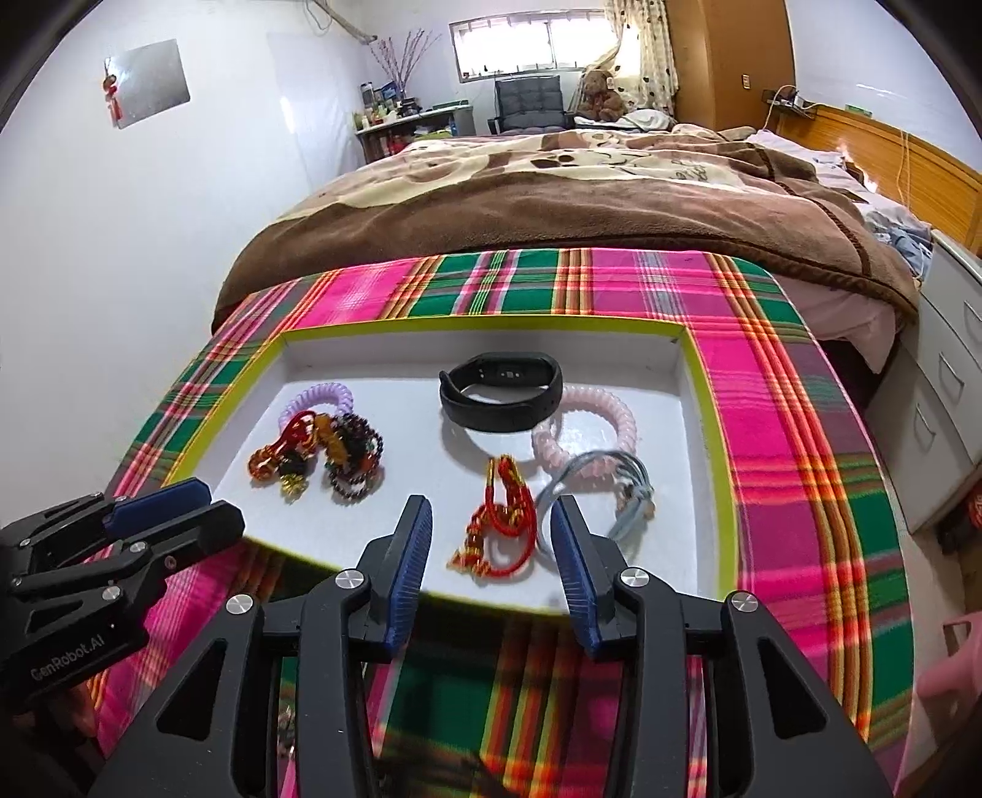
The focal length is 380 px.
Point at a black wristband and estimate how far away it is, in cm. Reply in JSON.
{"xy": [499, 369], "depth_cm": 20.5}
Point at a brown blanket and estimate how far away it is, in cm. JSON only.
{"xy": [755, 203], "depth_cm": 54.2}
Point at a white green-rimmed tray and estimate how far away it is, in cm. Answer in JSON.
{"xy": [649, 364], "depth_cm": 19.9}
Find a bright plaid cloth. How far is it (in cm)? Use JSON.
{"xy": [516, 697], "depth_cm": 10.9}
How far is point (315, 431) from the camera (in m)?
0.193
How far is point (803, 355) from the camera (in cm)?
19.4
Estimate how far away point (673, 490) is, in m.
0.154
